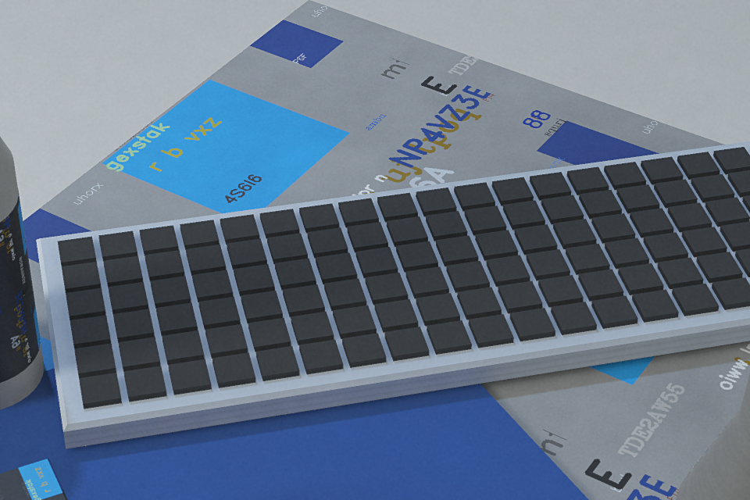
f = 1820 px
depth at the spot at pixel (7, 282):
74.3 cm.
spatial distance the spot at pixel (7, 282) to the keyboard @ (396, 292):
17.5 cm.
the spot at pixel (123, 283) to the spot at pixel (581, 401) straight line:
21.2 cm.
depth reading for the keyboard @ (396, 292):
81.3 cm.
the spot at pixel (696, 331) range from camera:
80.1 cm.
